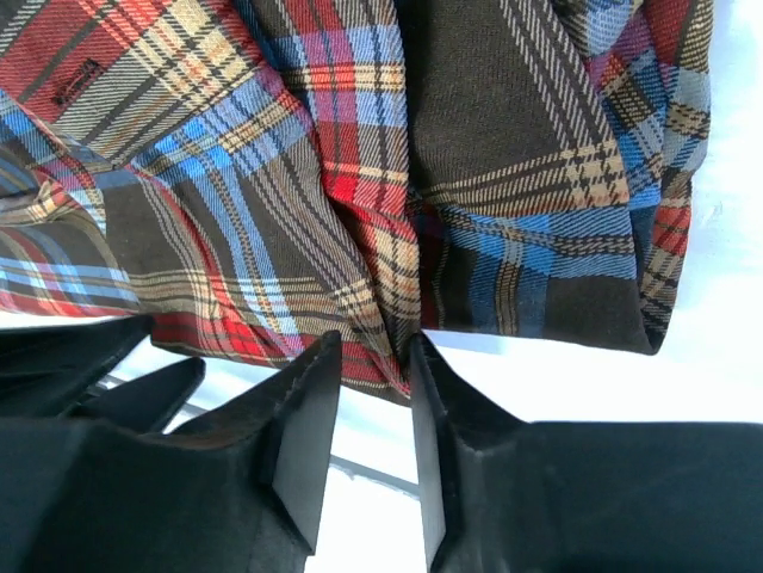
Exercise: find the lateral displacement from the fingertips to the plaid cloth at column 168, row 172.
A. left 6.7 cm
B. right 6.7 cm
A

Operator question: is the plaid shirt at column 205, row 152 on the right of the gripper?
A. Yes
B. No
B

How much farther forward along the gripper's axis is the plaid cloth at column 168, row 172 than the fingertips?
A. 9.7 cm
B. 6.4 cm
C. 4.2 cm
C

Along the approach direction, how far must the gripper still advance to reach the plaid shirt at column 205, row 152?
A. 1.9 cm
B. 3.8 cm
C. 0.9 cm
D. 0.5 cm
B

